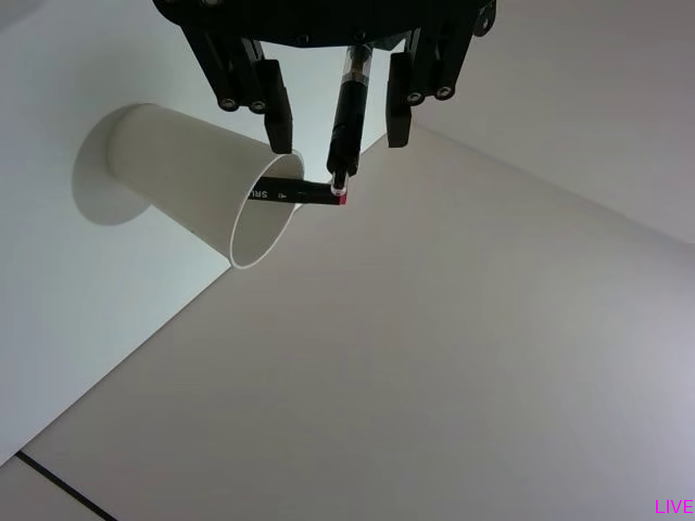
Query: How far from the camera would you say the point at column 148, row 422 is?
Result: Roughly 0.390 m.
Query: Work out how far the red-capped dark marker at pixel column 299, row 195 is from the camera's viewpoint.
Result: That's 0.317 m.
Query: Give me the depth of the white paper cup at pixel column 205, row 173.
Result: 0.256 m or so.
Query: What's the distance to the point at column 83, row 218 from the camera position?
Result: It's about 0.301 m away.
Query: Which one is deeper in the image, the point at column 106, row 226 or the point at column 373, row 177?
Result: The point at column 373, row 177 sits farther back.
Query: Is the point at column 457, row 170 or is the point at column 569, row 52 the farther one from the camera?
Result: The point at column 457, row 170 is the more distant one.
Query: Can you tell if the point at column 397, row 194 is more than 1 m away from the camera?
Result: nope
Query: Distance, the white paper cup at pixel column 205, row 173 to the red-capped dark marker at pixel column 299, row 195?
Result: Estimated: 0.078 m.
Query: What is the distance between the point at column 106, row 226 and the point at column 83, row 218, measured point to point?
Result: It comes to 0.023 m.
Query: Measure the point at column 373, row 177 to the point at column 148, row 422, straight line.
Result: Best guess: 0.578 m.
